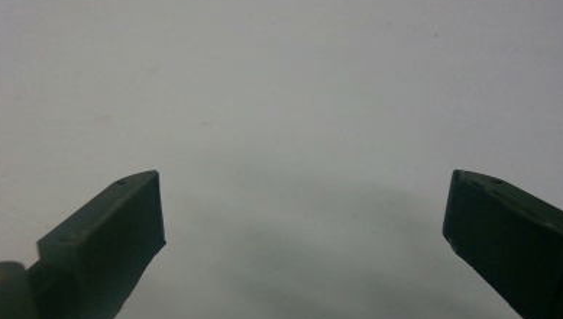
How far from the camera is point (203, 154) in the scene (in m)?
0.159

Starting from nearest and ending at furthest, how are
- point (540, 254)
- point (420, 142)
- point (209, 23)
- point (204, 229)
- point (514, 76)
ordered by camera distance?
point (540, 254), point (204, 229), point (420, 142), point (514, 76), point (209, 23)

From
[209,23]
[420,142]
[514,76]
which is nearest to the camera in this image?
[420,142]

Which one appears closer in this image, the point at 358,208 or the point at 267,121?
the point at 358,208

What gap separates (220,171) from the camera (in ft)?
0.502

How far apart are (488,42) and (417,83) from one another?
0.066 meters

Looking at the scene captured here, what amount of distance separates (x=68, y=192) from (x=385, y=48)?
0.199 meters

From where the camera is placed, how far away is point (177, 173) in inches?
6.03

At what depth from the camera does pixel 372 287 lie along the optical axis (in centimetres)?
12.1

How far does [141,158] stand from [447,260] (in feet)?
0.485

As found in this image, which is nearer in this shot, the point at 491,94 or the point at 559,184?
the point at 559,184

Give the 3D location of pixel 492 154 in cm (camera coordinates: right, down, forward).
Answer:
(10.4, -0.2, 15.6)

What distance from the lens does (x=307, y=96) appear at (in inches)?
7.14

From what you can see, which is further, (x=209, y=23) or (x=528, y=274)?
(x=209, y=23)

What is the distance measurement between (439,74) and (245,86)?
116 millimetres

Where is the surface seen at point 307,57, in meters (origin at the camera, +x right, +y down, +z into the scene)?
(0.016, -0.065, 0.202)

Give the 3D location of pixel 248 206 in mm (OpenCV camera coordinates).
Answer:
(-15, 21, 142)

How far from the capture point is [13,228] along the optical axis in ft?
0.450

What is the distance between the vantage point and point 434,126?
0.167 metres

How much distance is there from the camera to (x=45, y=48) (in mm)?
214

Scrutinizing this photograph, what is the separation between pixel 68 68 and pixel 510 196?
0.239 metres

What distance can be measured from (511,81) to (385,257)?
137mm

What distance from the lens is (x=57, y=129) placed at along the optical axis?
17.0cm
